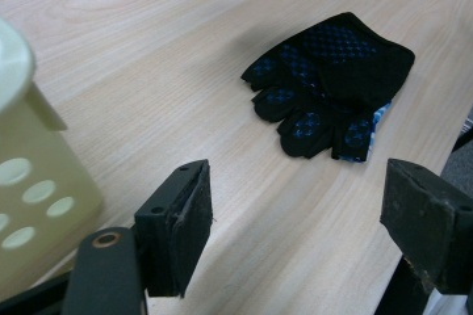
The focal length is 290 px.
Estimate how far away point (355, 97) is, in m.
0.18
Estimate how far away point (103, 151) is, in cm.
14.4
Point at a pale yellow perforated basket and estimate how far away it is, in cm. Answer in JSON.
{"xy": [49, 193], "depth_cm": 9.7}
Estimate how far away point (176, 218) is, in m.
0.07
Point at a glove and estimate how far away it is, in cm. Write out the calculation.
Pixel: (329, 76)
Edges: (263, 56), (381, 113)
Size in pixels = √((381 − 263)² + (113 − 56)²) = 131 px
Actual size ≈ 8.4 cm
Depth = focal length × actual size / size in pixels = 290 × 8.4 / 131 = 18.6 cm
